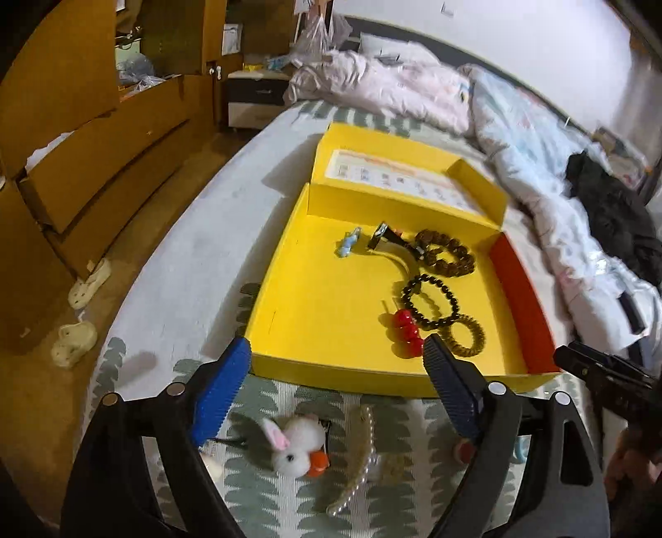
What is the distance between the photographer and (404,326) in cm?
25.4

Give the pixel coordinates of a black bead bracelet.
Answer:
(430,302)

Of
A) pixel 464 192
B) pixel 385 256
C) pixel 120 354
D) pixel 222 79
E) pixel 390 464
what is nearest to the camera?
pixel 390 464

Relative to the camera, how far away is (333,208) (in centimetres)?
37.3

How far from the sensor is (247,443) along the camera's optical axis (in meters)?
0.18

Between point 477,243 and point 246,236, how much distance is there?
0.36 m

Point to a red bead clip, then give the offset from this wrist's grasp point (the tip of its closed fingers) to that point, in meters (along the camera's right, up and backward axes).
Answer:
[407, 327], offset (0.077, -0.024, -0.119)

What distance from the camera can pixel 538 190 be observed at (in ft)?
1.53

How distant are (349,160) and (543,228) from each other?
0.46 m

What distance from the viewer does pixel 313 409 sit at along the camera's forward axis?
211 mm

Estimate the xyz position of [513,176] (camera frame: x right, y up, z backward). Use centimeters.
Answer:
(51.3, 26.3, -55.7)

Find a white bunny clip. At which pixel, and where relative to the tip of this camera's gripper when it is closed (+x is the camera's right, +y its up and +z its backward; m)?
(296, 447), offset (-0.028, -0.102, -0.031)

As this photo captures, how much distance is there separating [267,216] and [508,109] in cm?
114.6

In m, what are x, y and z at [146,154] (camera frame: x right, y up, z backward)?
(-0.703, 0.437, -0.704)

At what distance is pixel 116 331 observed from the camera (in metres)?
0.23

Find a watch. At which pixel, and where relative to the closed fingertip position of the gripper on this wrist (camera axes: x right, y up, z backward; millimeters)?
[386,238], offset (73, 77, -208)

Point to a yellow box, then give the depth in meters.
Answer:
(323, 314), 0.268 meters

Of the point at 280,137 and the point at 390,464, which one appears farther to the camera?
the point at 280,137

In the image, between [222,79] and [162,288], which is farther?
[222,79]

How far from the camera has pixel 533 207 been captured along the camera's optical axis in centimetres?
46.9

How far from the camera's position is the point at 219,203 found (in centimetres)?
37.1

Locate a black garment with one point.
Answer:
[612,215]

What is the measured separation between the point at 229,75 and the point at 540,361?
1.78m
